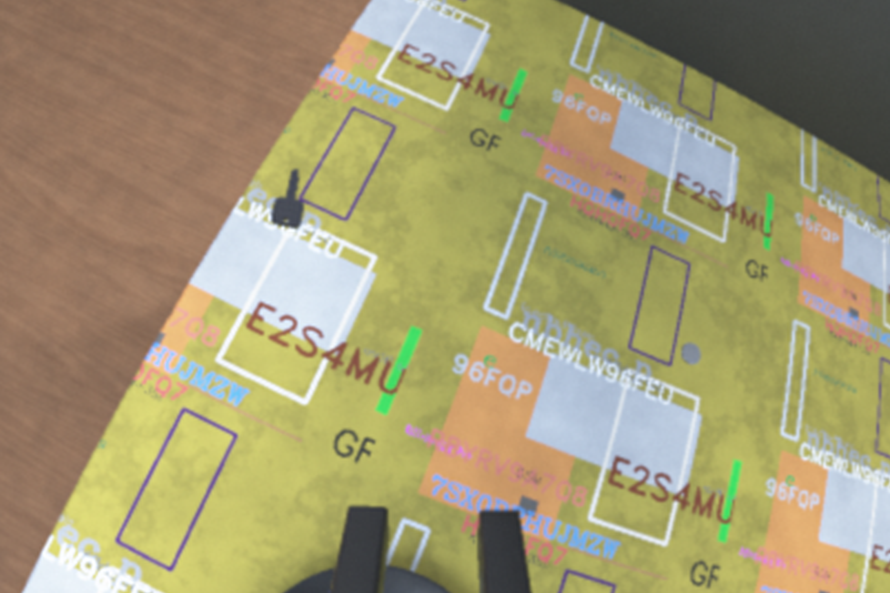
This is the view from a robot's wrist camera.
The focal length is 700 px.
the key at (289,205) forward separation from the fingertips along the gripper's axis: 36.5 centimetres.
the coin at (691,354) distance along gripper axis: 36.4 centimetres.
gripper centering move for the key at (289,205): Left: 11.2 centimetres and up: 0.1 centimetres.
point (717,525) ahead of fingertips along the gripper's pointing direction: 27.4 centimetres.
